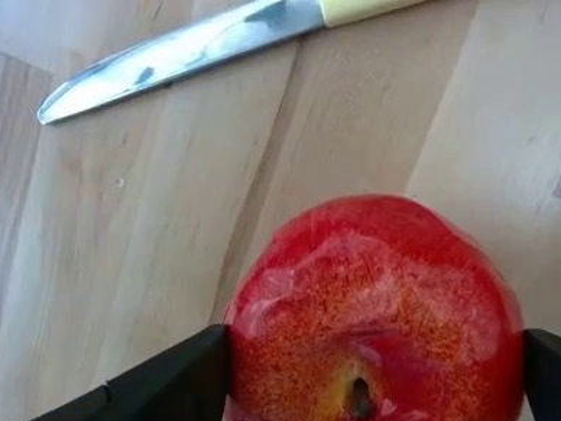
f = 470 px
(1) Would the large red apple at (376, 402) be too far for the gripper if its fingertips can move just 0.04 m?
Options: Yes | No
Solution: No
(2) State whether the large red apple at (376, 402) lies to the right or left of the cream-handled knife at (263, 22) as seen in the image.
Options: right | left
Solution: right
(3) To increase the distance from the cream-handled knife at (263, 22), which vertical direction in the image should the gripper take?
Options: down | up
Solution: down
